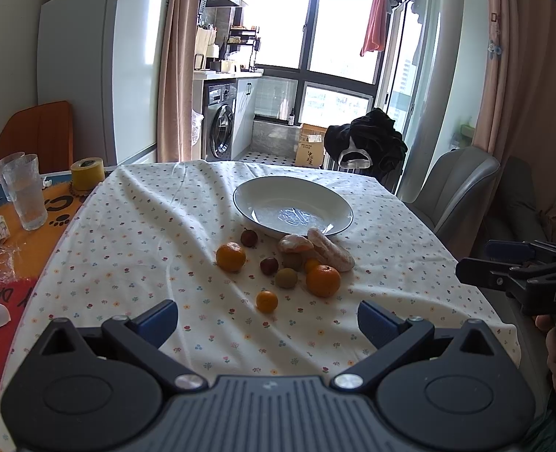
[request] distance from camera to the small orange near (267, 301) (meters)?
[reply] 0.30 m
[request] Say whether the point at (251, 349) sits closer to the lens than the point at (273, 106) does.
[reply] Yes
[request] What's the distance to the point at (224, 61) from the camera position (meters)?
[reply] 1.85 m
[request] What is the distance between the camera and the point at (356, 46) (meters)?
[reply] 2.30 m
